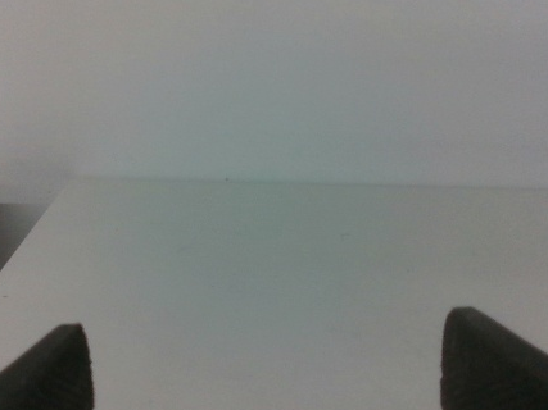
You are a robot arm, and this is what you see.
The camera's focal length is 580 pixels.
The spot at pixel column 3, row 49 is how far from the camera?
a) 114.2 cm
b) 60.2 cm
b

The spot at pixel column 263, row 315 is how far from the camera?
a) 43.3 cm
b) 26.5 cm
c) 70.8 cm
a

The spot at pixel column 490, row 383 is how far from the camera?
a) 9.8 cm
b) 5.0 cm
a

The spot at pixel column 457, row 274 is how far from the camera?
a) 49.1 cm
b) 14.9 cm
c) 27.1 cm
a

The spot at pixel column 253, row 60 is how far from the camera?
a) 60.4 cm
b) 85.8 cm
a

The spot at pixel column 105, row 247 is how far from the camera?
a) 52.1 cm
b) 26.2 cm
a

